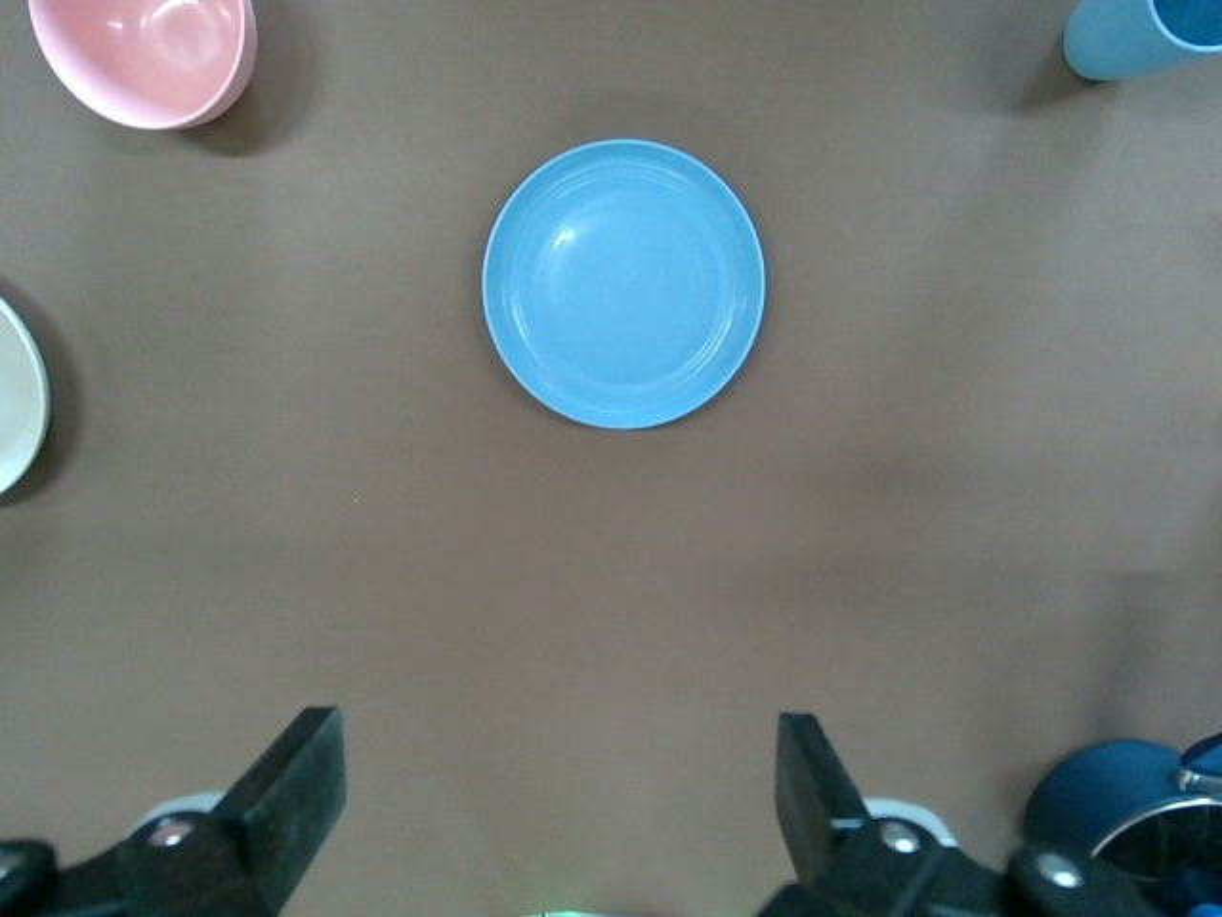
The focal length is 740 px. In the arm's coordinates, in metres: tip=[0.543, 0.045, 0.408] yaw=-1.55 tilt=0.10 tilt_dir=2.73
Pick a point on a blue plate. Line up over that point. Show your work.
Blue plate: pixel (621, 258)
Where the gripper would land: (617, 430)
Gap right in the picture ≈ 0.005 m
Gap up in the picture ≈ 0.127 m
Picture right, in the arm's axes = (cos(yaw), sin(yaw)) = (cos(-1.55), sin(-1.55)) = (0.021, -1.000)
Picture up, in the arm's axes = (-sin(yaw), cos(yaw)) = (1.000, 0.021)
Move = gap right × picture right + gap up × picture up = 0.005 × (0.021, -1.000) + 0.127 × (1.000, 0.021) = (0.127, -0.002) m
Goal = tip + move = (0.543, 0.045) + (0.127, -0.002) = (0.670, 0.043) m
Length of the move = √(0.127² + (-0.002)²) = 0.127 m
Lined up to begin with (within 0.02 m)? 0.127 ≥ 0.02, so no
